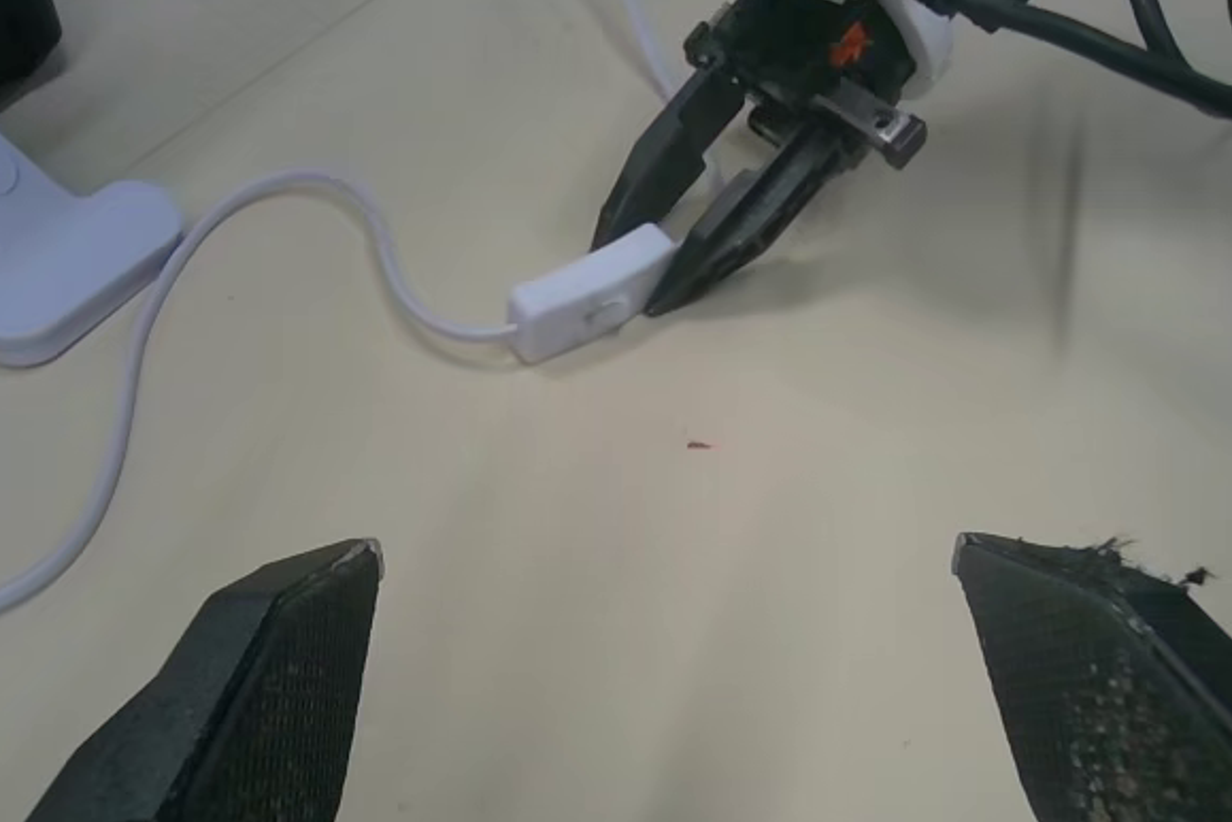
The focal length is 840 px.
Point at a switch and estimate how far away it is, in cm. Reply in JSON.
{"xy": [592, 322], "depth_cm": 26.2}
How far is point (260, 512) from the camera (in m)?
0.227
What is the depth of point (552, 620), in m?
0.211
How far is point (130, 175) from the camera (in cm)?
30.4
